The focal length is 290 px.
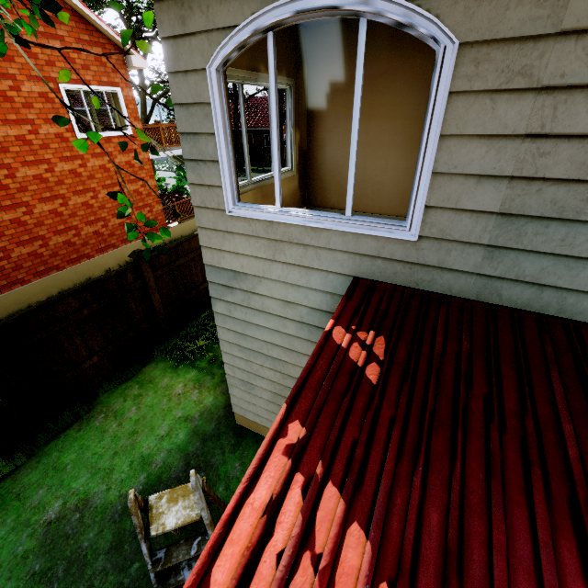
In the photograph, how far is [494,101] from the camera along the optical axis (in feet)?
6.20

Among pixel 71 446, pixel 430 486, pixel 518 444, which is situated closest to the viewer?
pixel 430 486

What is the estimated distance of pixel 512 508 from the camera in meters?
1.41

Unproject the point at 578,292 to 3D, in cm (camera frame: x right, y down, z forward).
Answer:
(211, -1, 218)

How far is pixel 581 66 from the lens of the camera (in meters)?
1.66

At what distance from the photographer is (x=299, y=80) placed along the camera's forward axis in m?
4.77

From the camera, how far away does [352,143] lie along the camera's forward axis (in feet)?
7.88

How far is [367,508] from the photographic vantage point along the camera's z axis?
1457mm

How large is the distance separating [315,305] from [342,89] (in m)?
3.83

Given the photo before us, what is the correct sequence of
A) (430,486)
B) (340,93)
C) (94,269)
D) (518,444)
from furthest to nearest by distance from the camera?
(94,269) > (340,93) > (518,444) > (430,486)

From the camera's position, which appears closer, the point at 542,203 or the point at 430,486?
the point at 430,486

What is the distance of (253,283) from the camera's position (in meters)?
3.62

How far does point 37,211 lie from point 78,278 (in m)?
2.40

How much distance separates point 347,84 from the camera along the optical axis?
15.6 feet

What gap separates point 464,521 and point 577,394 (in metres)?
1.15

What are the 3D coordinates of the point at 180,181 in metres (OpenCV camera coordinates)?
(-6.42, -6.37, 16.64)

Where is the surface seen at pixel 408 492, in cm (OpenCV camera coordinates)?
(58, 101, 149)

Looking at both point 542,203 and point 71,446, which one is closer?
point 542,203

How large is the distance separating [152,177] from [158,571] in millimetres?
12433

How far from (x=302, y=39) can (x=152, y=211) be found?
9657mm

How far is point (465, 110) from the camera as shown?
197 centimetres

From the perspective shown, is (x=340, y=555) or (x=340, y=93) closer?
(x=340, y=555)

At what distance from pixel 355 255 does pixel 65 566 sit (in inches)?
214
